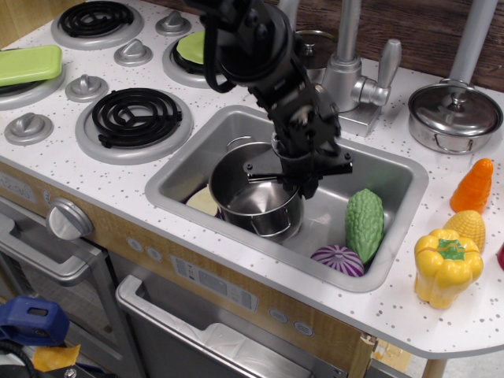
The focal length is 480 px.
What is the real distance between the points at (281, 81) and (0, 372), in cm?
23.4
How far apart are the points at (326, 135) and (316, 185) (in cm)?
10.5
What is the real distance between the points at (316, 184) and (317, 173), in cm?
2.1
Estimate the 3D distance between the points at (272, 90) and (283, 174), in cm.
16.2
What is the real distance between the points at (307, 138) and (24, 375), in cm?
24.4
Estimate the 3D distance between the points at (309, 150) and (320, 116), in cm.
3.1
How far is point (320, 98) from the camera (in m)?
0.38
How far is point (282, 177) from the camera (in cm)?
46.3
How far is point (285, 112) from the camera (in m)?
0.33
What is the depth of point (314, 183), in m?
0.47
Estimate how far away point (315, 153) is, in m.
0.45
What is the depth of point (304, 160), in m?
0.43
